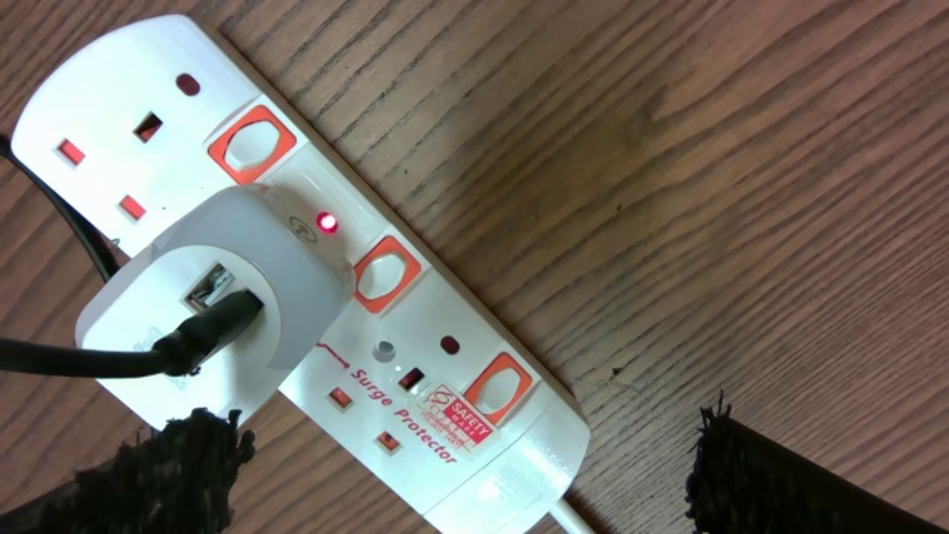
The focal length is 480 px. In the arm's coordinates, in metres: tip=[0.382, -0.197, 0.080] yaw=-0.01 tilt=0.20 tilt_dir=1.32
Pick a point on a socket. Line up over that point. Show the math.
Socket: pixel (444, 377)
Going straight down, the gripper lands at: (461, 324)
Offset right in the image ≈ -0.006 m
Offset up in the image ≈ -0.017 m
Image right, in the arm's axes = (cos(yaw), sin(yaw)) = (cos(-0.01), sin(-0.01)) = (1.000, -0.010)
Image up, in the arm's axes = (-sin(yaw), cos(yaw)) = (0.010, 1.000)
Move = offset right × image right + offset up × image up = -0.006 × (1.000, -0.010) + (-0.017) × (0.010, 1.000) = (-0.006, -0.017) m
Goal = tip + move = (0.382, -0.197) + (-0.006, -0.017) = (0.376, -0.214) m
Distance to move = √((-0.006)² + (-0.017)²) = 0.018 m
Lined up already (within 0.02 m)? 0.018 < 0.02, so yes
